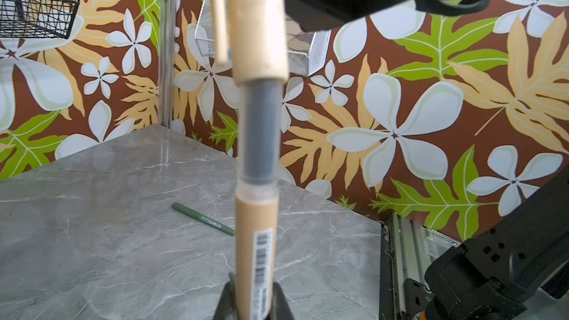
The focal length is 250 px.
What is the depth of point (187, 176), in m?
0.617
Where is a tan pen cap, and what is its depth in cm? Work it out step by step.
Position in the image: (255, 9)
Opposite edges: (227, 9), (284, 5)
Apparent size = √((284 - 227)² + (9 - 5)²) = 57 px
Actual size ≈ 1.1 cm
Depth = focal length × actual size / apparent size = 250 × 1.1 / 57 = 4.8 cm
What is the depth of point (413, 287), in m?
0.454
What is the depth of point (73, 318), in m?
0.321
